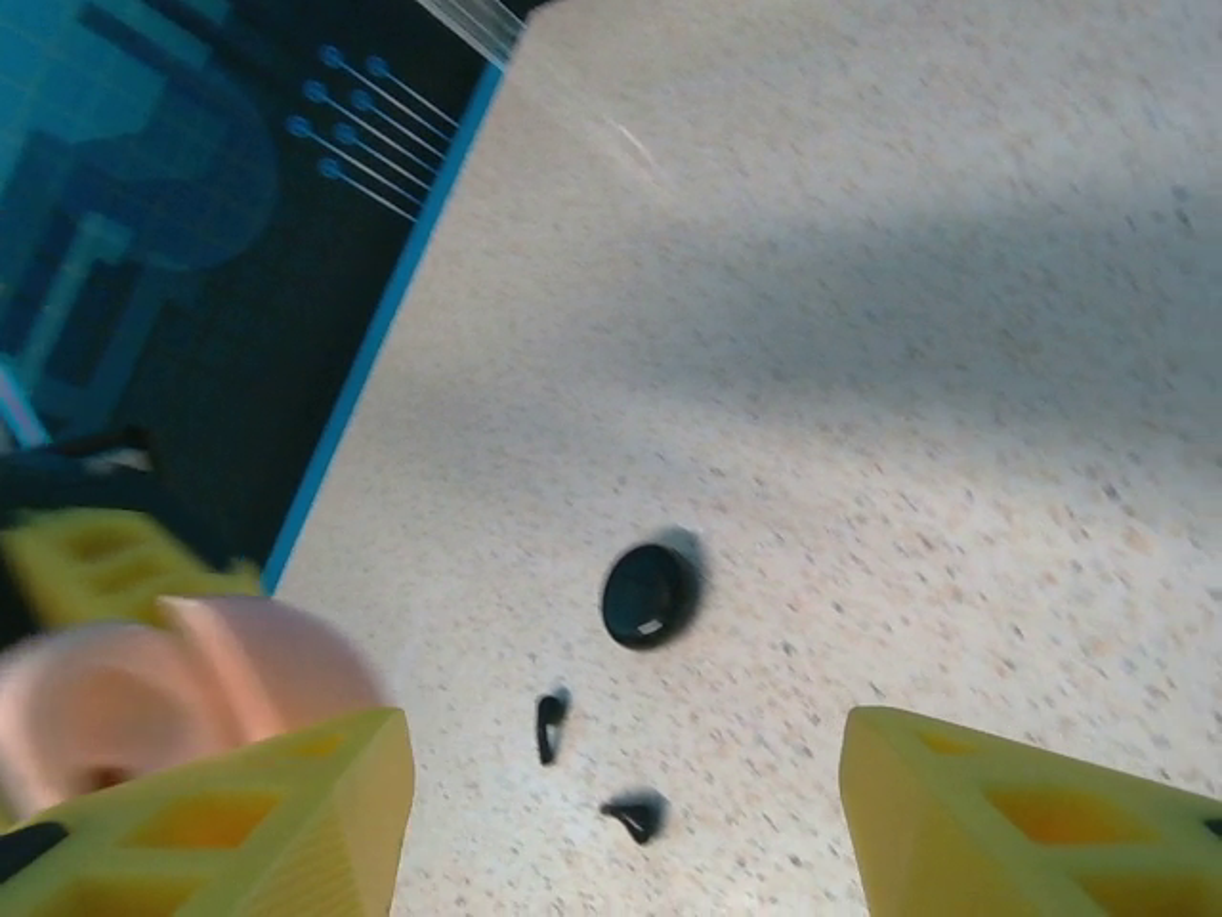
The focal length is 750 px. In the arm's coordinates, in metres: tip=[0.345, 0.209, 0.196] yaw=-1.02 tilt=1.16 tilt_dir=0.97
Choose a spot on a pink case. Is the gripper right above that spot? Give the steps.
Pink case: at (180, 667)
Where the gripper would land: (1069, 827)
Error right in the picture ≈ -0.041 m
Error up in the picture ≈ 0.009 m
Picture right, in the arm's axes = (cos(yaw), sin(yaw)) = (cos(-1.02), sin(-1.02)) = (0.523, -0.852)
Picture up, in the arm's axes = (-sin(yaw), cos(yaw)) = (0.852, 0.523)
Move = error right · picture right + error up · picture up = -0.041 · (0.523, -0.852) + 0.009 · (0.852, 0.523) = (-0.014, 0.040) m
Target = tip + move = (0.345, 0.209) + (-0.014, 0.040) = (0.331, 0.249) m
Length of the move = √((-0.014)² + 0.040²) = 0.042 m
Lined up (within 0.02 m)? 0.042 ≥ 0.02, so no
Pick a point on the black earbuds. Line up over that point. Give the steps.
Black earbuds: at (552, 723)
Where the gripper would land: (1069, 827)
Error right in the picture ≈ -0.218 m
Error up in the picture ≈ 0.059 m
Picture right, in the arm's axes = (cos(yaw), sin(yaw)) = (cos(-1.02), sin(-1.02)) = (0.523, -0.852)
Picture up, in the arm's axes = (-sin(yaw), cos(yaw)) = (0.852, 0.523)
Move = error right · picture right + error up · picture up = -0.218 · (0.523, -0.852) + 0.059 · (0.852, 0.523) = (-0.064, 0.217) m
Target = tip + move = (0.345, 0.209) + (-0.064, 0.217) = (0.281, 0.426) m
Length of the move = √((-0.064)² + 0.217²) = 0.226 m
Lined up already (within 0.02 m)? 0.226 ≥ 0.02, so no
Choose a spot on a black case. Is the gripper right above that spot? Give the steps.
Black case: at (650, 595)
Where the gripper would land: (1069, 827)
Error right in the picture ≈ -0.136 m
Error up in the picture ≈ 0.099 m
Picture right, in the arm's axes = (cos(yaw), sin(yaw)) = (cos(-1.02), sin(-1.02)) = (0.523, -0.852)
Picture up, in the arm's axes = (-sin(yaw), cos(yaw)) = (0.852, 0.523)
Move = error right · picture right + error up · picture up = -0.136 · (0.523, -0.852) + 0.099 · (0.852, 0.523) = (0.013, 0.168) m
Target = tip + move = (0.345, 0.209) + (0.013, 0.168) = (0.358, 0.377) m
Length of the move = √(0.013² + 0.168²) = 0.169 m
Lined up (within 0.02 m)? 0.169 ≥ 0.02, so no
